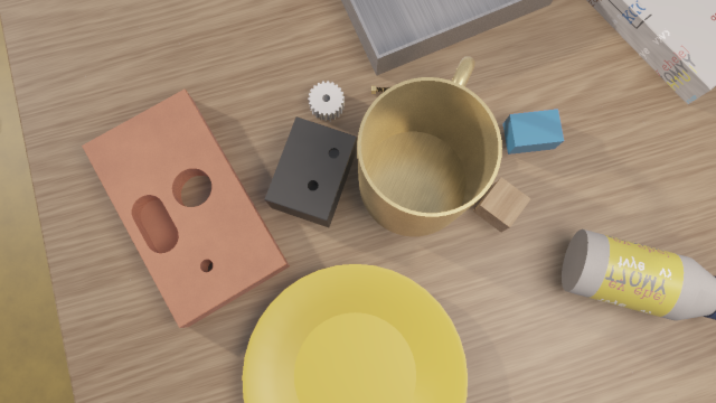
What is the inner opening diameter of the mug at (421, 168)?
0.083 meters.

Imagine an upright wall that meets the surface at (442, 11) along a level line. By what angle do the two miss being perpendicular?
0°.

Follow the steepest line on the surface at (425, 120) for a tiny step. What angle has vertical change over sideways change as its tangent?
89°.

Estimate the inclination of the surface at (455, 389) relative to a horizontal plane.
23°.

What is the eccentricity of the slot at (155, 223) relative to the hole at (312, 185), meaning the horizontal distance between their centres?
0.118 meters.

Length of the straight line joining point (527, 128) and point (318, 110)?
0.158 meters.

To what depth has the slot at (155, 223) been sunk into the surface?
0.018 meters.

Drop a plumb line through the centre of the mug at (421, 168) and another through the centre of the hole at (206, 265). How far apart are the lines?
0.164 meters.

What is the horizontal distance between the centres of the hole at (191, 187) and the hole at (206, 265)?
0.059 meters.

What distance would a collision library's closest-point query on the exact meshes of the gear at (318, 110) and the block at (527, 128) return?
0.126 meters.

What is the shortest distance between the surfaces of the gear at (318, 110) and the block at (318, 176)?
0.013 meters.

